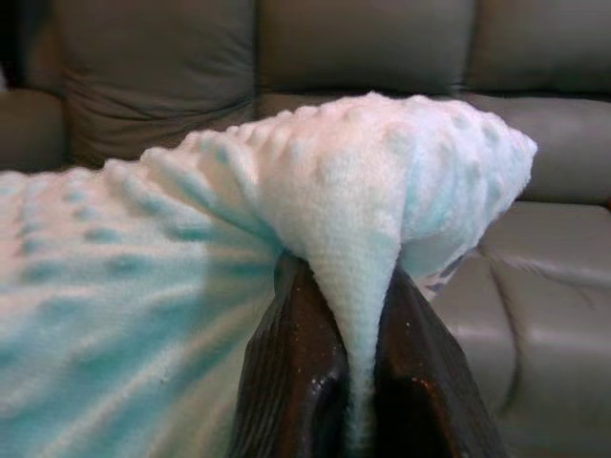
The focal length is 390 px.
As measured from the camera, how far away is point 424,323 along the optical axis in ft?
0.208

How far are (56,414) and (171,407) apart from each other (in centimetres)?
2.3

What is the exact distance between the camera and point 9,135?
3.073ft

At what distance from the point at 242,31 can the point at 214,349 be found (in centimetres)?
103.9

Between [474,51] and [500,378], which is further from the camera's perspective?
[474,51]

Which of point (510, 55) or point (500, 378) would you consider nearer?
point (500, 378)

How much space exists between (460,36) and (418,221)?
3.362ft

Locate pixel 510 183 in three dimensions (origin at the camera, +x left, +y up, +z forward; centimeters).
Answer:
(-6.9, 1.5, 13.1)

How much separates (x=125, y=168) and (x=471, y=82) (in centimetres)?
103.7

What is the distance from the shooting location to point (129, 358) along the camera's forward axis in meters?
0.091

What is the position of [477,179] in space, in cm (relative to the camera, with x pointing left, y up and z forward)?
(-4.9, 1.3, 10.9)

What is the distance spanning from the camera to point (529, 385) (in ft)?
2.125

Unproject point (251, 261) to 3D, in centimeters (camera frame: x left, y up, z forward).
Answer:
(1.5, -1.0, 10.8)

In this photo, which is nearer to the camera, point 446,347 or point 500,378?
point 446,347

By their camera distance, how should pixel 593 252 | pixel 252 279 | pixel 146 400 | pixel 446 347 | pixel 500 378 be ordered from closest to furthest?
1. pixel 446 347
2. pixel 146 400
3. pixel 252 279
4. pixel 500 378
5. pixel 593 252

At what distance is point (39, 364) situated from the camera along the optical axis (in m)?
0.084

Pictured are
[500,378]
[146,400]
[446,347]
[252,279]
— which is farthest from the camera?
[500,378]

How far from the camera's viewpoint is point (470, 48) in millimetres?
947

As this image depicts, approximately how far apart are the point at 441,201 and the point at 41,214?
4.64 inches

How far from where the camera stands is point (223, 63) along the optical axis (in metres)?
1.001

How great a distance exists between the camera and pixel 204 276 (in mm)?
106

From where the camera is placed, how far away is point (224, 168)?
118 mm

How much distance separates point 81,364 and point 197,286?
31 millimetres
